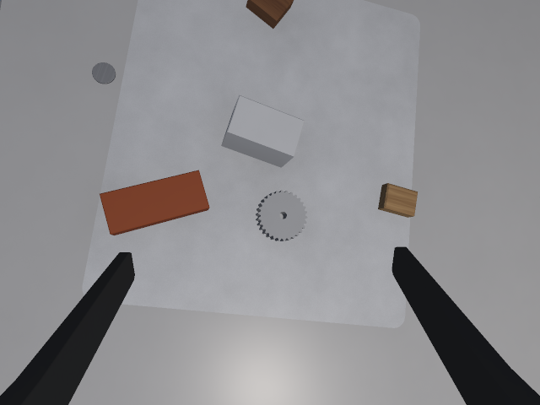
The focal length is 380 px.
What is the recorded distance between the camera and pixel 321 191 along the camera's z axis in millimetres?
352

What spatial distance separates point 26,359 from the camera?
11.00 inches

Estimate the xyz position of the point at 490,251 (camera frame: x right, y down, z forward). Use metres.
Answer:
(0.226, 0.050, 0.388)

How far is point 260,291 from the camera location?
0.326 m

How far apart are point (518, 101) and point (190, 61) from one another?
0.360 meters

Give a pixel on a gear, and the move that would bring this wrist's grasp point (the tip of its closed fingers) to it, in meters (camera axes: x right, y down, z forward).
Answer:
(288, 213), offset (0.019, -0.012, 0.191)

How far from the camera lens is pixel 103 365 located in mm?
291

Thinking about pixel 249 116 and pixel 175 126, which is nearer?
pixel 249 116

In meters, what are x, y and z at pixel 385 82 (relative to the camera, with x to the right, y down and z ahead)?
(0.117, -0.122, 0.386)

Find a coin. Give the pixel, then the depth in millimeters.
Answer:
(104, 72), 319 millimeters

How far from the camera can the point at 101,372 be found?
0.950 ft

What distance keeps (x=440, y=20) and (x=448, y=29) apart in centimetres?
1.4

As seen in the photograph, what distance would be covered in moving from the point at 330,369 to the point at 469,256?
181 mm

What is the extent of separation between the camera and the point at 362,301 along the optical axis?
347 millimetres

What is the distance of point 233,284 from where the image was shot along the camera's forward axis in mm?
321

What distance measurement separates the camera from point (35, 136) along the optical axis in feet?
0.990

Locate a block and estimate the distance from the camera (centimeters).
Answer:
(262,132), 30.3 centimeters

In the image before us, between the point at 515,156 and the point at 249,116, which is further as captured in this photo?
the point at 515,156

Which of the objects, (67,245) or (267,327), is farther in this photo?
(267,327)

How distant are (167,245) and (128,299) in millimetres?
52
